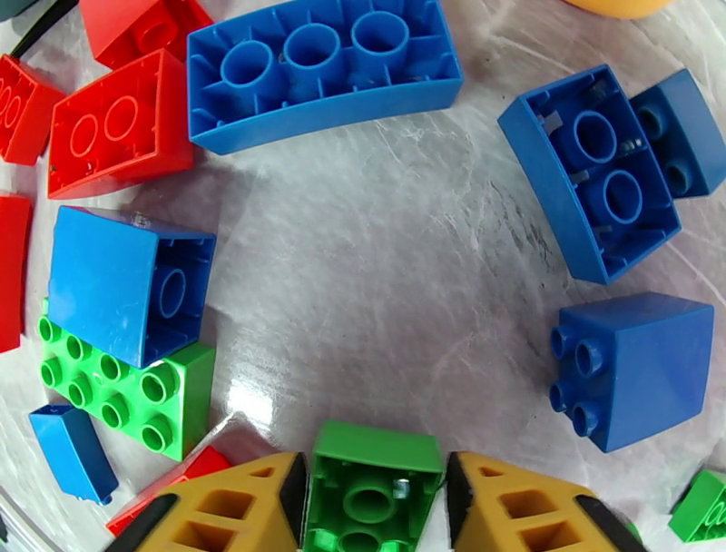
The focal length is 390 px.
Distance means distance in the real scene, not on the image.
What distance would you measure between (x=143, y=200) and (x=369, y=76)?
0.08 metres

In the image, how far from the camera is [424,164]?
0.10 meters

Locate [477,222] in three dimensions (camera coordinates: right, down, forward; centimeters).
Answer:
(2.8, -1.5, 9.9)

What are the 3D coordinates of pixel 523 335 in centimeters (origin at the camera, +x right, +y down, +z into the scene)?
(4.2, 1.6, 10.1)

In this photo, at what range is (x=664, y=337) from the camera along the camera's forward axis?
0.07 metres

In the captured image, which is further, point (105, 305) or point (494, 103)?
point (494, 103)

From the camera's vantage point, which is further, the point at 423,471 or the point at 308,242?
the point at 308,242

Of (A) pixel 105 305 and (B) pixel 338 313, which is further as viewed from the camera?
(B) pixel 338 313

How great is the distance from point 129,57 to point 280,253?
0.251ft

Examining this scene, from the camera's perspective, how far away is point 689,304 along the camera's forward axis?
0.241 feet

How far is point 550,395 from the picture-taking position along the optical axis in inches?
3.89

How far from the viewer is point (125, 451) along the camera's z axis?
0.361 ft

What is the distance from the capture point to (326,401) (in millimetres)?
105

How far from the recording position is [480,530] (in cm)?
6.1

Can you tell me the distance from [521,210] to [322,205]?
5.4 centimetres

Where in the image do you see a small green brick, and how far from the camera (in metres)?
[373, 490], 0.090 metres

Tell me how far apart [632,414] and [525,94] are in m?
0.08

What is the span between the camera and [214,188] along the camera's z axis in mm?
100
